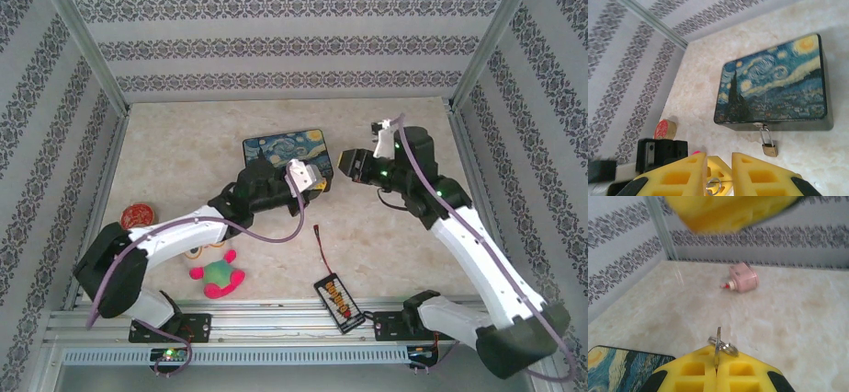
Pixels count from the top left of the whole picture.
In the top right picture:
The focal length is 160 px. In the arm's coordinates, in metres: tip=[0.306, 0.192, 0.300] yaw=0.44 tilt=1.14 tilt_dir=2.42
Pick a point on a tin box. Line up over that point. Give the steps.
Tin box: pixel (775, 81)
Going straight down, the gripper lands at: (825, 181)
Gap right in the picture ≈ -0.020 m
Gap up in the picture ≈ 0.182 m
Picture right, in the arm's axes = (cos(yaw), sin(yaw)) = (cos(0.44), sin(0.44)) = (0.905, 0.426)
Picture up, in the arm's axes = (-sin(yaw), cos(yaw)) = (-0.426, 0.905)
Move = gap right × picture right + gap up × picture up = -0.020 × (0.905, 0.426) + 0.182 × (-0.426, 0.905) = (-0.096, 0.156) m
Target = tip + move = (0.306, 0.192) + (-0.096, 0.156) = (0.210, 0.348) m
Length of the move = √((-0.096)² + 0.156²) = 0.183 m
Lined up to begin with (within 0.02 m)? 0.183 ≥ 0.02, so no
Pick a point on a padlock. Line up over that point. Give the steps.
Padlock: pixel (768, 146)
Going straight down, the gripper lands at: (825, 181)
Gap right in the picture ≈ -0.084 m
Gap up in the picture ≈ 0.072 m
Picture right, in the arm's axes = (cos(yaw), sin(yaw)) = (cos(0.44), sin(0.44)) = (0.905, 0.426)
Picture up, in the arm's axes = (-sin(yaw), cos(yaw)) = (-0.426, 0.905)
Move = gap right × picture right + gap up × picture up = -0.084 × (0.905, 0.426) + 0.072 × (-0.426, 0.905) = (-0.107, 0.029) m
Target = tip + move = (0.306, 0.192) + (-0.107, 0.029) = (0.199, 0.221) m
Length of the move = √((-0.107)² + 0.029²) = 0.111 m
Lined up to begin with (within 0.02 m)? 0.111 ≥ 0.02, so no
